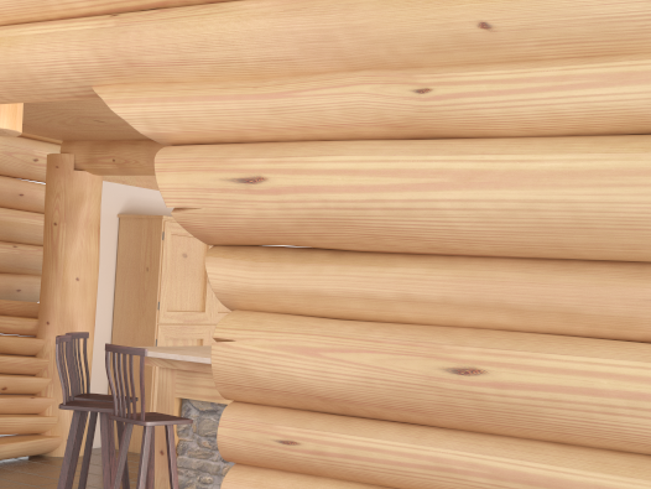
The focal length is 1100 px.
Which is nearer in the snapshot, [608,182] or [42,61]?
[608,182]

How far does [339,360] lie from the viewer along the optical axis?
4984 millimetres

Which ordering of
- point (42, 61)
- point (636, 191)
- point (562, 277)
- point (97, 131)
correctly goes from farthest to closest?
point (97, 131) > point (42, 61) > point (562, 277) > point (636, 191)

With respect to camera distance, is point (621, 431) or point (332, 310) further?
point (332, 310)

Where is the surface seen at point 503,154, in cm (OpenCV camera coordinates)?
(74, -38, 470)

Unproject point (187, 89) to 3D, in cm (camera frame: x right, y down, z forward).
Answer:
(-71, -79, 565)

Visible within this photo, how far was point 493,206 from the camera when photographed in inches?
183

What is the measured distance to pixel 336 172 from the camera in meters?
5.05

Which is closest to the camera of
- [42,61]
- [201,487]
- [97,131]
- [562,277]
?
[562,277]

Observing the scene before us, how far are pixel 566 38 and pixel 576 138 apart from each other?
405 millimetres

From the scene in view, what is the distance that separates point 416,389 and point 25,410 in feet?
21.0

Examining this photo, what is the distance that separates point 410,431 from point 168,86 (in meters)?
2.22

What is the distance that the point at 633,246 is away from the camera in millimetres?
4426

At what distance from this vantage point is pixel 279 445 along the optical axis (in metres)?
5.14

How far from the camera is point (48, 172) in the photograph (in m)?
10.5

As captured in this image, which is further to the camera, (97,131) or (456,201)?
(97,131)

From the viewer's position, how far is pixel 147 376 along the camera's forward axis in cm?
1088

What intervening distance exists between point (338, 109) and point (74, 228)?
5.86 m

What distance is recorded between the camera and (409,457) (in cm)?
480

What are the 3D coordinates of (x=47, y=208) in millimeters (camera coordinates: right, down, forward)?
(-2685, -348, 10524)

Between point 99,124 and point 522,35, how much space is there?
17.5ft

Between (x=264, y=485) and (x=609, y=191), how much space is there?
211 centimetres

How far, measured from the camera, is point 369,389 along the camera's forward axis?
16.1 ft
